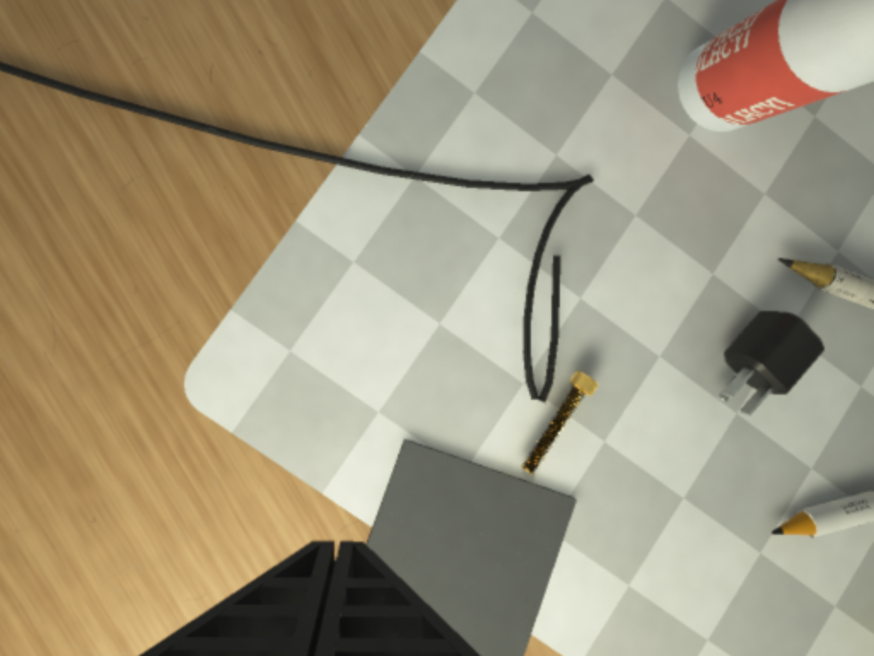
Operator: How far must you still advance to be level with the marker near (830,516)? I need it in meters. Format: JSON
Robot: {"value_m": 0.198}
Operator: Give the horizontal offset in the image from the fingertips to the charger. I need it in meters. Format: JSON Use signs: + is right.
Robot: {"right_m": 0.184}
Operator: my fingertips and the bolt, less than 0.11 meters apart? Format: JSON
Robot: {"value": false}
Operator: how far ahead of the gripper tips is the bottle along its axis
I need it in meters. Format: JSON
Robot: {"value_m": 0.157}
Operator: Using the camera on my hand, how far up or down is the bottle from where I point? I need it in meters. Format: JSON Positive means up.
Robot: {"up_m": 0.119}
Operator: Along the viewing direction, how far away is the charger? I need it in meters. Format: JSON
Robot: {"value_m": 0.286}
